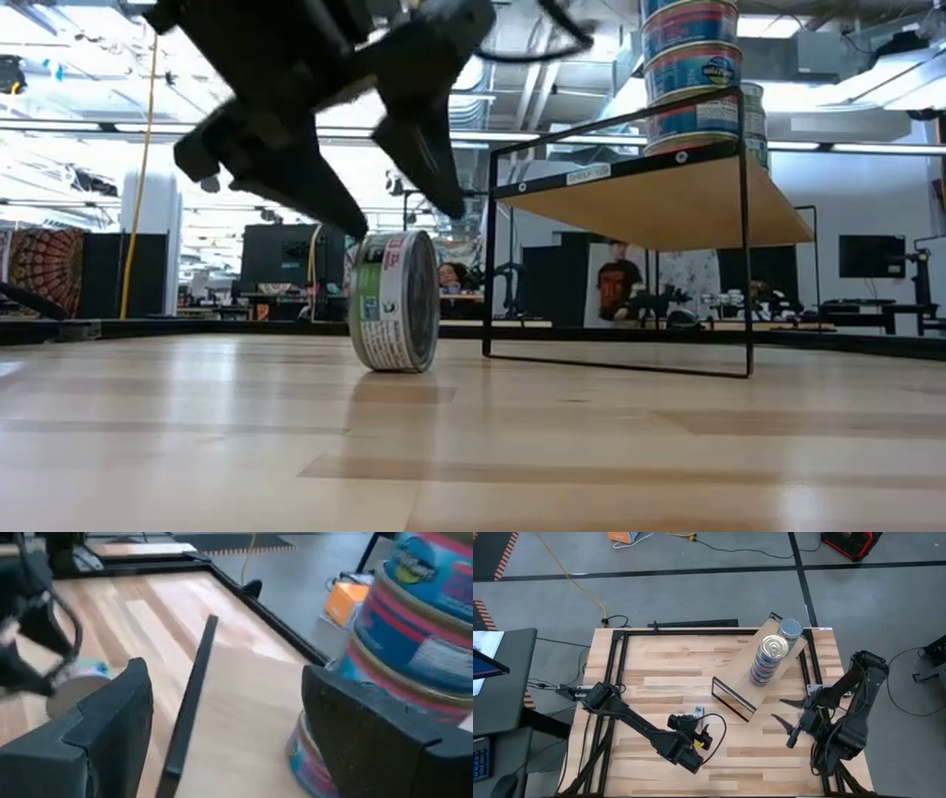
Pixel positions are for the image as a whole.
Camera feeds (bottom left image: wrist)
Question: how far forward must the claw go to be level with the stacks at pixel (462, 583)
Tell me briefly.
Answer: Estimated 6.2 centimeters.

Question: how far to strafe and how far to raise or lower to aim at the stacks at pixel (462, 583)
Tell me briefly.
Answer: Shift it 11.4 centimeters right and 1.3 centimeters up.

